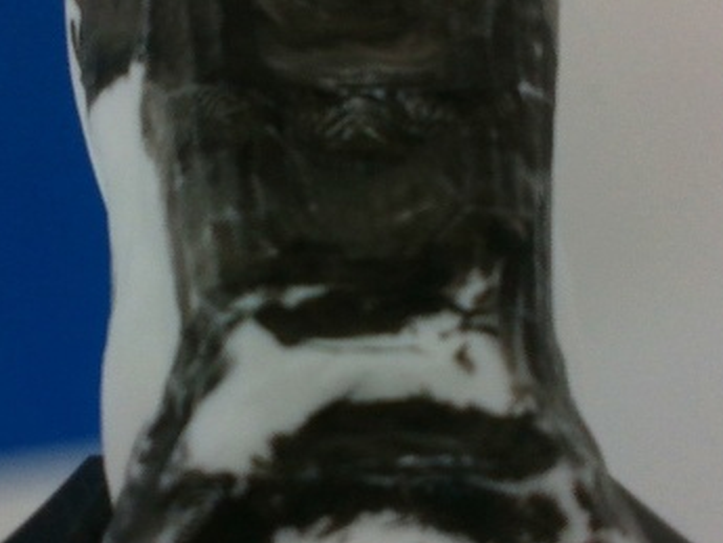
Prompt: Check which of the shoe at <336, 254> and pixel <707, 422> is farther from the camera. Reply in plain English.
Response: Checking the shoe at <336, 254> against pixel <707, 422>, the farther from the camera turns out to be pixel <707, 422>.

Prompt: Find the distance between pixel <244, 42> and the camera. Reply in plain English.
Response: From the viewpoint of this photo, pixel <244, 42> is 8.0 cm away.

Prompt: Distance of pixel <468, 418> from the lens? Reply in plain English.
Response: Pixel <468, 418> lies at roughly 7.6 cm from the camera.

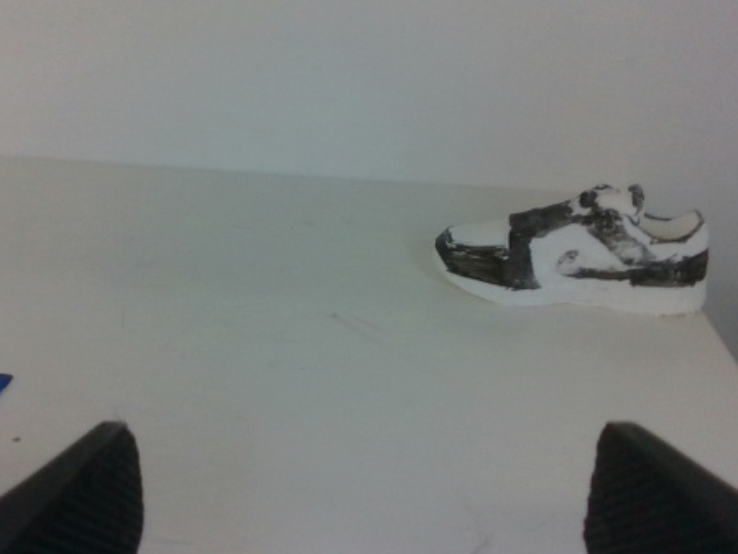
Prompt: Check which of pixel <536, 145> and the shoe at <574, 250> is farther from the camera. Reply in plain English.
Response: Checking pixel <536, 145> against the shoe at <574, 250>, the farther from the camera turns out to be pixel <536, 145>.

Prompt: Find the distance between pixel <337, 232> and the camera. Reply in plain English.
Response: From the viewpoint of this photo, pixel <337, 232> is 54.7 cm away.

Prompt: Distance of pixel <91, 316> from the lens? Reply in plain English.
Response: Pixel <91, 316> lies at roughly 42.5 cm from the camera.

